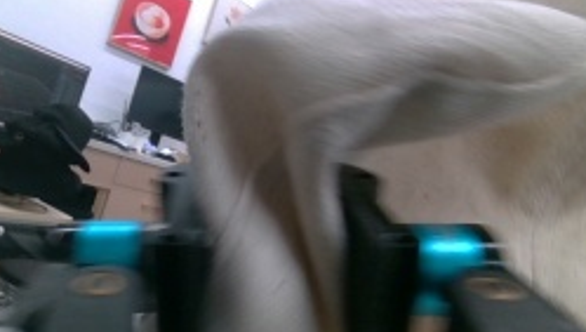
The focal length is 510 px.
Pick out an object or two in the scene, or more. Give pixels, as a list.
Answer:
- hat (474,137)

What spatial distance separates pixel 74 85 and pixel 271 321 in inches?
69.87

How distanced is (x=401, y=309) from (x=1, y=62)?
67.85 inches

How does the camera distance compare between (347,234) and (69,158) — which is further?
(69,158)

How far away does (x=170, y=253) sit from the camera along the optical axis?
8.3cm

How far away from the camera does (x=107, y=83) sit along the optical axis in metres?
3.018

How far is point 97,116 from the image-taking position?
9.879 ft

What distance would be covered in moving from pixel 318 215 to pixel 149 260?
32mm

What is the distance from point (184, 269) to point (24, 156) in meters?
1.431

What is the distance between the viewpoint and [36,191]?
1.347 m

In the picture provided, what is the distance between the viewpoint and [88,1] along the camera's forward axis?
2.831 metres

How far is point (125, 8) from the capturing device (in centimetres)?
303.5

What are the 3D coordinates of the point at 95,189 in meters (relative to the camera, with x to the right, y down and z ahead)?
(-1.005, 0.118, 2.478)

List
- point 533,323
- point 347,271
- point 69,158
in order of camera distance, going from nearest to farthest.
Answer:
point 533,323, point 347,271, point 69,158

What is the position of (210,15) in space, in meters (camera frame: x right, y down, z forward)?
(-0.576, -1.044, 3.517)

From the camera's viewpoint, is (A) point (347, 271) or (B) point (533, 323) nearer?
(B) point (533, 323)

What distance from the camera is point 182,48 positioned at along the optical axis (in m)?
3.394

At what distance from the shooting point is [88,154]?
7.935 feet
